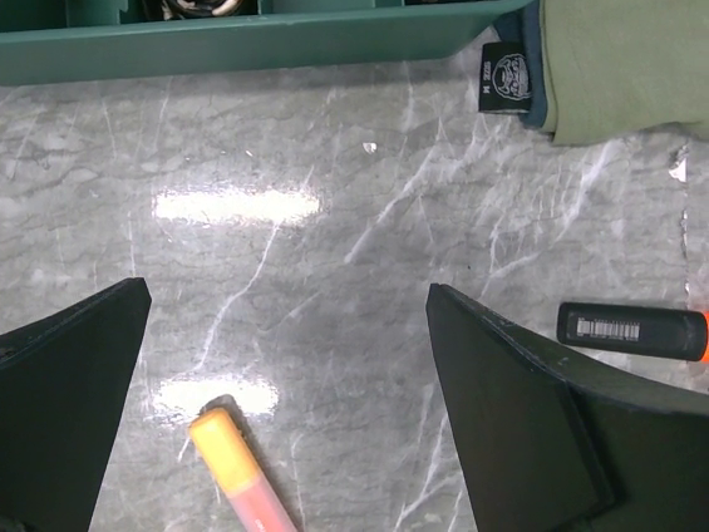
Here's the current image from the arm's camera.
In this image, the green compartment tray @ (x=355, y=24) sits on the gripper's right.
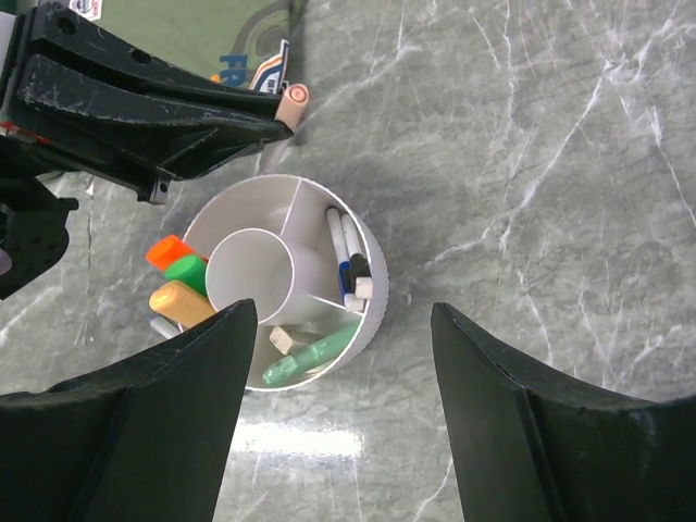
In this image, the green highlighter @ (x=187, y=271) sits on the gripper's left.
